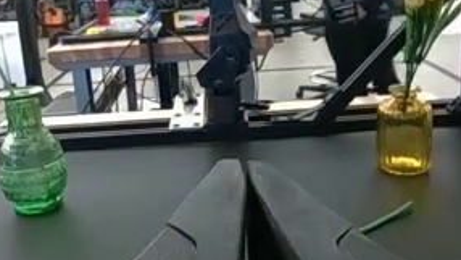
The amber vase — real length (mm)?
~101mm
